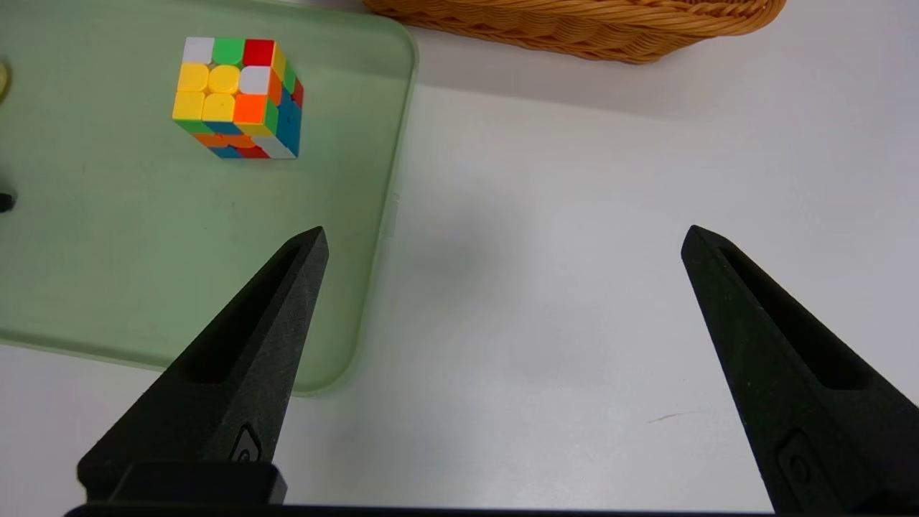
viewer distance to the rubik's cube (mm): 274
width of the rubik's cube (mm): 76
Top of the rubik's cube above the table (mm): 60
